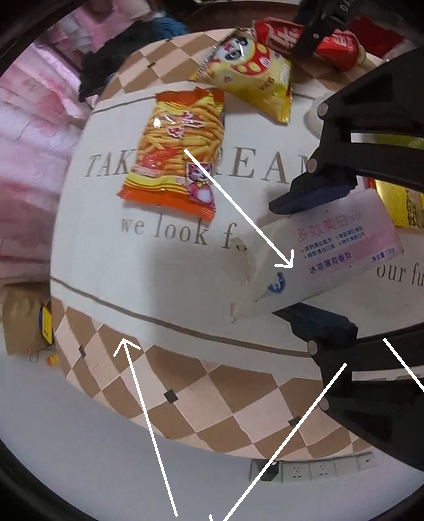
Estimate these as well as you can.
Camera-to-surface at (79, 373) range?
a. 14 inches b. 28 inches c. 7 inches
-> c
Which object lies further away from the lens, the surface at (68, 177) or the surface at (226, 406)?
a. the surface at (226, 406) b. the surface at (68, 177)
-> b
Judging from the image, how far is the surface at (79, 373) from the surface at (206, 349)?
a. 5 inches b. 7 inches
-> b
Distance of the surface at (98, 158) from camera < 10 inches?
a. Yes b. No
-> a
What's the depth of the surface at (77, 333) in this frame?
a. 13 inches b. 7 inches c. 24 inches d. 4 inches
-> b
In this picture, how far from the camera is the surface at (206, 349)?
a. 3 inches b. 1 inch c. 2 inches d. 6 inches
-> d
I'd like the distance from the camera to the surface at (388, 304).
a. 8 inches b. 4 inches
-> b
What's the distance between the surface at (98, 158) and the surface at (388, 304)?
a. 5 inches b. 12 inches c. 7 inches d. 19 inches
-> b
